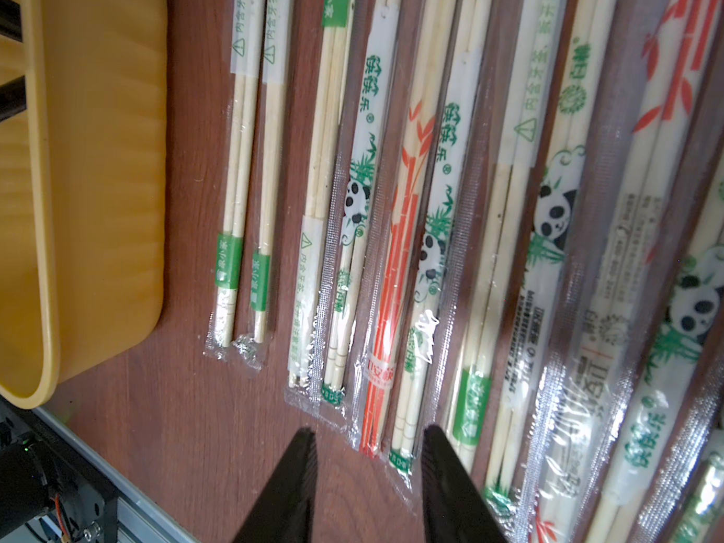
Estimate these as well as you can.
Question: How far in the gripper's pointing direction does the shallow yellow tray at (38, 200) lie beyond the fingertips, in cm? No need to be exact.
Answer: 7 centimetres

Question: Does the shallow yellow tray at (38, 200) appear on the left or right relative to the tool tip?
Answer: left

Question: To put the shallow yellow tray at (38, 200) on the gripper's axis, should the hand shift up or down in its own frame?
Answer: up

